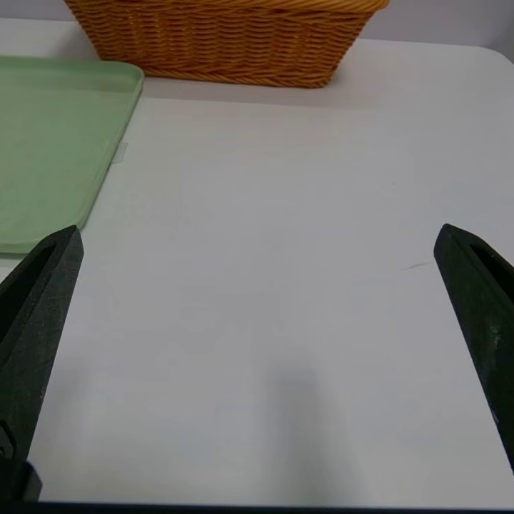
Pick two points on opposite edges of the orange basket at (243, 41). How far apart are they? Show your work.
Physical size ≈ 23.5 cm
Edges: (93, 43), (351, 43)
Apparent size = 351 − 93 = 258 px
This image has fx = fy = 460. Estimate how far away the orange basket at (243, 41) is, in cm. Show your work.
Depth = focal length × physical size / apparent size = 460 × 23.5 / 258 = 41.9 cm
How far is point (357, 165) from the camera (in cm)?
34.8
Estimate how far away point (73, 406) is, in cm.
19.8
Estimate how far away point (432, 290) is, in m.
0.26
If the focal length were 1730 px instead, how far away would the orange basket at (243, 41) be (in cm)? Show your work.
Depth = focal length × physical size / apparent size = 1730 × 23.5 / 258 = 157.6 cm
